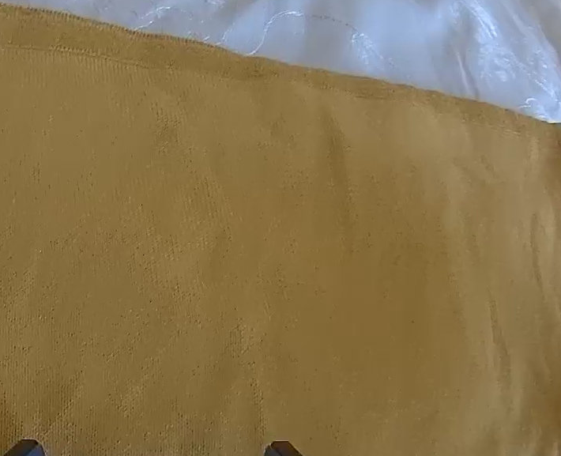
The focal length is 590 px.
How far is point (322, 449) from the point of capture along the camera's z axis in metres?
0.18

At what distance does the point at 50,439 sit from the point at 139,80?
5.52 inches

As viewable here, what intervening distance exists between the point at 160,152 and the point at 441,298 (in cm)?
12.4

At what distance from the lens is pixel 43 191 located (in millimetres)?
185

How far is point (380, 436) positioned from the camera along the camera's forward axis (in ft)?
0.65

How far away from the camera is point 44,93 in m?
0.20

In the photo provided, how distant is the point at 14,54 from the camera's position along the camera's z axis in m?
0.20

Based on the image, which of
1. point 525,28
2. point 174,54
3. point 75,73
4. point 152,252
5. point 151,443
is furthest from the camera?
point 525,28

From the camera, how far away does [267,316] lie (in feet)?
0.65

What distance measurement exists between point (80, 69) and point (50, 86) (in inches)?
0.59

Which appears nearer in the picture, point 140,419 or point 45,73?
point 140,419

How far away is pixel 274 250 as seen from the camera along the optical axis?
21.0 cm

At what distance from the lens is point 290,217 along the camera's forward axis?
21.9 cm

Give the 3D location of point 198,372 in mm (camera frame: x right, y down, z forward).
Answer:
(-25, 45, 180)

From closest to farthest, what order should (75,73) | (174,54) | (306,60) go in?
1. (75,73)
2. (174,54)
3. (306,60)

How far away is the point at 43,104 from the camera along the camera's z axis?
0.657ft

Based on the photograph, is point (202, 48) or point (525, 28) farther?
point (525, 28)

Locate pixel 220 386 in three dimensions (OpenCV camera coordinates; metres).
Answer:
(-0.018, 0.050, 0.181)

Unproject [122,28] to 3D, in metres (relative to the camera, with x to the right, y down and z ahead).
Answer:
(-0.063, -0.087, 0.236)

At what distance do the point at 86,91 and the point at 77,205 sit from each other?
50 millimetres

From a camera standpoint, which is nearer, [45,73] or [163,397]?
[163,397]

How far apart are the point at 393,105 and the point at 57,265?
179mm

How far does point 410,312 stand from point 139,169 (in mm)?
115
